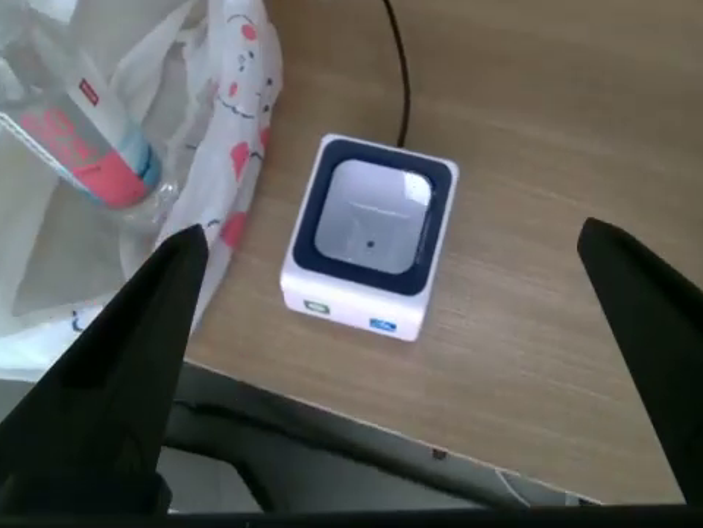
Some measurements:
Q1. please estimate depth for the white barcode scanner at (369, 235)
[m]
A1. Approximately 0.300 m.

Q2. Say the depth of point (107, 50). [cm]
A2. The camera is 38.3 cm from point (107, 50).

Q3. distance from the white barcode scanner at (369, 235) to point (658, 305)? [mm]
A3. About 219 mm, straight-line.

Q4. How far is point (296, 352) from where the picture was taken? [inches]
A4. Its depth is about 13.2 in.

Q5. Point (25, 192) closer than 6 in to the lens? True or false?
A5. false

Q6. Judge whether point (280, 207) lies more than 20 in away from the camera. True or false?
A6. false

